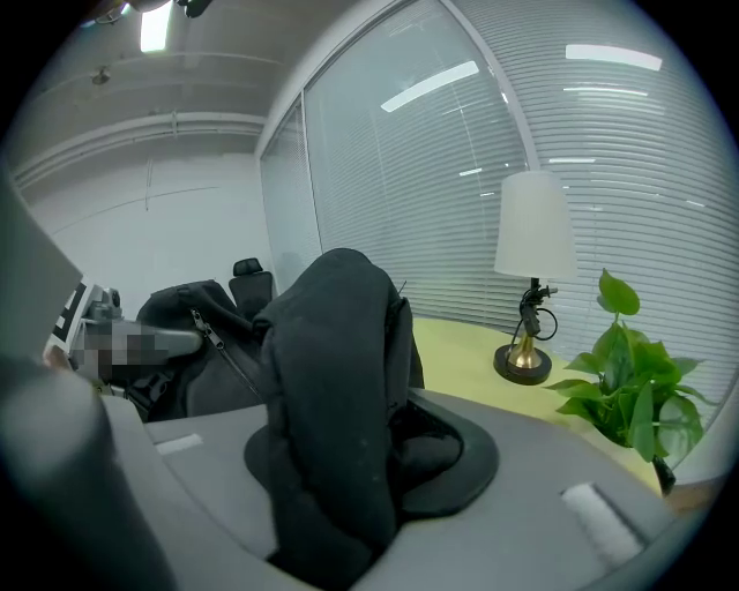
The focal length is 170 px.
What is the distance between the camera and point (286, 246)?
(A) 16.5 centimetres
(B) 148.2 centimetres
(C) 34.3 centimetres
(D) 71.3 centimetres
(B)
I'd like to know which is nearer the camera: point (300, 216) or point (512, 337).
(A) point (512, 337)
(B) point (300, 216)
(A)
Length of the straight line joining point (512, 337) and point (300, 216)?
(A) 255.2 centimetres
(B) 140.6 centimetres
(B)
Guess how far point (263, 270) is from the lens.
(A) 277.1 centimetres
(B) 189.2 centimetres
(B)
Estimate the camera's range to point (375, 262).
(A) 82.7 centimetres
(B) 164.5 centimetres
(A)
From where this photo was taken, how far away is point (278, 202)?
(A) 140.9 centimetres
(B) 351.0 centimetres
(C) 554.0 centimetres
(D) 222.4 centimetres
(A)
